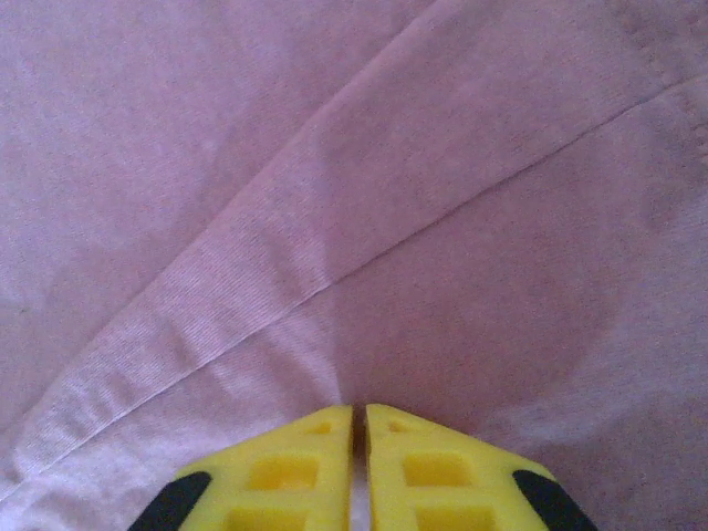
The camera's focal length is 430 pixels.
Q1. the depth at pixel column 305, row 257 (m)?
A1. 0.090 metres

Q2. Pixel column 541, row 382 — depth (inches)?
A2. 3.2 inches

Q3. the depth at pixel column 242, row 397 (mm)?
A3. 104 millimetres

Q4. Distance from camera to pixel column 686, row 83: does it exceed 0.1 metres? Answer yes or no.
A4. no

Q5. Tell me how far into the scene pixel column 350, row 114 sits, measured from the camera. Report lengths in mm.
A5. 79 millimetres

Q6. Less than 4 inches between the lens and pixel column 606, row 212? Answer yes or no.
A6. yes

